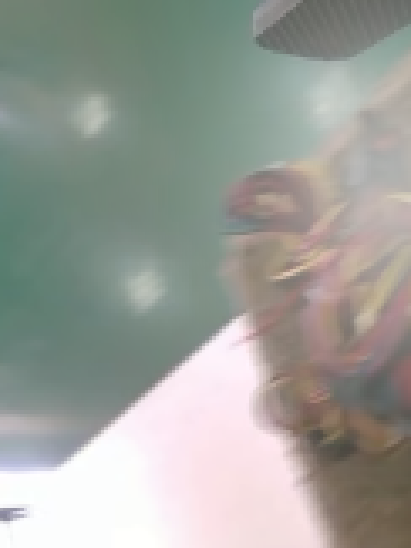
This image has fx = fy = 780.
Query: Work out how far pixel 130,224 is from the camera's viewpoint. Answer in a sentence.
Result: The distance from the camera to pixel 130,224 comes out to 6.5 feet.
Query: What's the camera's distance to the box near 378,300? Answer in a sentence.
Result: Relative to the camera, the box near 378,300 sits at a depth of 1.1 feet.
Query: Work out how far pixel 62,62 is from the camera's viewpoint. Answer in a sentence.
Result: The range from the camera to pixel 62,62 is 7.7 feet.
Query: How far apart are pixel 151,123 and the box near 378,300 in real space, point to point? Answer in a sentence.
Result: Between pixel 151,123 and the box near 378,300, the distance is 5.5 feet.
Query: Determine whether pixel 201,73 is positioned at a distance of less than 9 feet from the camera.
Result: Yes.
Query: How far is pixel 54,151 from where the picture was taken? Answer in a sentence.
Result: Pixel 54,151 sits 7.6 feet from the camera.
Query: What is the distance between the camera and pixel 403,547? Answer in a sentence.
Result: The distance from the camera to pixel 403,547 comes out to 1.1 feet.
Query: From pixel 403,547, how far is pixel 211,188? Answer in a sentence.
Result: distance from pixel 403,547 to pixel 211,188 is roughly 4.8 feet
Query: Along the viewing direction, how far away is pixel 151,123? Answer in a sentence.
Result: The range from the camera to pixel 151,123 is 6.5 feet.
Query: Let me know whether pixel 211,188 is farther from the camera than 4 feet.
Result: Yes.
